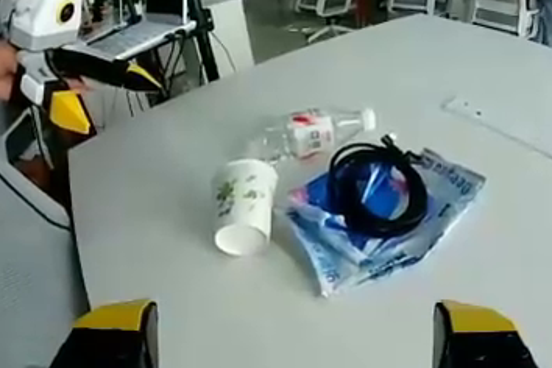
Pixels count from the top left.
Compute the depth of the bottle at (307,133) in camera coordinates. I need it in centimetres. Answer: 41.2 centimetres
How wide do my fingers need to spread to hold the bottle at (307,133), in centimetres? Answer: 5.6 centimetres
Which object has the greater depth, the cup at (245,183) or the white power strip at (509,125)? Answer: The white power strip
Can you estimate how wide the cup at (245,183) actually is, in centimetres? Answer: 5.6 centimetres
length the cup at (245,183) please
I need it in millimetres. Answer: 97 millimetres
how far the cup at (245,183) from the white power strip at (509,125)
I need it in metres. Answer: 0.412 metres
